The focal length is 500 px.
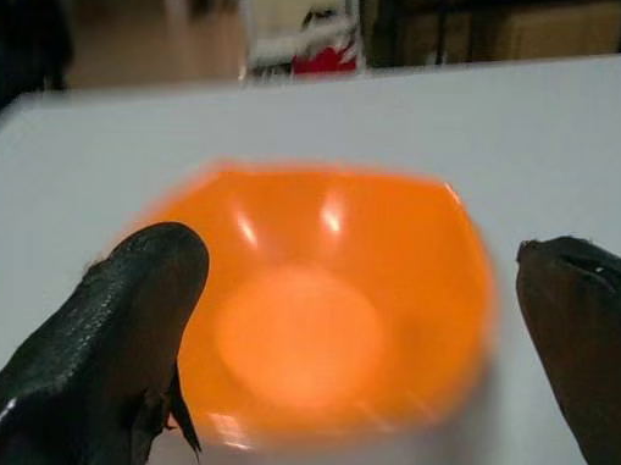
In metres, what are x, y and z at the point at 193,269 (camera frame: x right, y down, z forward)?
(-0.022, 0.007, 0.093)

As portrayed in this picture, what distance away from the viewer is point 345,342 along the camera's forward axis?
27.8cm

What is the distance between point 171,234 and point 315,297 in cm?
21.9

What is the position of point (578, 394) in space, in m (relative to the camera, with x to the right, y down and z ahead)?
(0.043, 0.026, 0.079)

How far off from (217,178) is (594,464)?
0.271 metres

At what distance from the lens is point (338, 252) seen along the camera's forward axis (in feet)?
1.032

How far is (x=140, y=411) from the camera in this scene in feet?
0.238

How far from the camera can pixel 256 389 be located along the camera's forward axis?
0.256m

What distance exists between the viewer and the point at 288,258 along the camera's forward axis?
1.050 ft

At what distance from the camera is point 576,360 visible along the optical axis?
0.080 m

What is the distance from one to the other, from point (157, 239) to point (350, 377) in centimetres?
19.4

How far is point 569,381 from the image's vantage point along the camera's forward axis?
3.22 inches

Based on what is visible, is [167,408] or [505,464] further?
[505,464]

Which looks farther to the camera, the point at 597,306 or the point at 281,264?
the point at 281,264

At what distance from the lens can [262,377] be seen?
262 mm

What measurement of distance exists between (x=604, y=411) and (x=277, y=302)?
0.237 metres

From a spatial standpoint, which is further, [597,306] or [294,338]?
[294,338]

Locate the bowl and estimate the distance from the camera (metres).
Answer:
(316, 298), 0.302 metres
